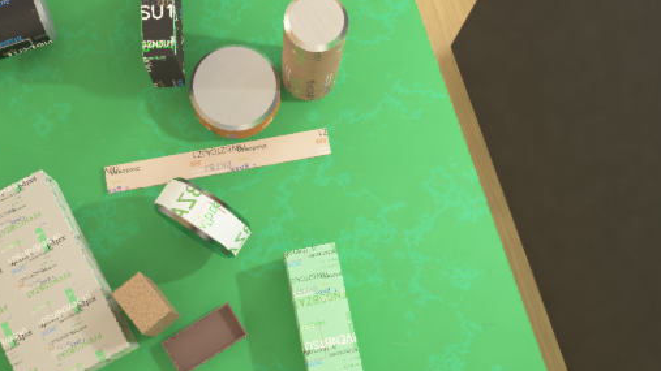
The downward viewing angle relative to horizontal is 77°.
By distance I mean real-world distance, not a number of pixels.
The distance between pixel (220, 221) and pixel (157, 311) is 9 centimetres.
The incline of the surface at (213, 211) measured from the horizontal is 15°.
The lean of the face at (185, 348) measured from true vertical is 90°.
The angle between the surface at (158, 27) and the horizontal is 0°.
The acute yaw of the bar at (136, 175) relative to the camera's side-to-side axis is 11°.
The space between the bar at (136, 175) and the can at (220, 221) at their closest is 2 centimetres.
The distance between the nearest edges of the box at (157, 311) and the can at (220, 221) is 5 centimetres.
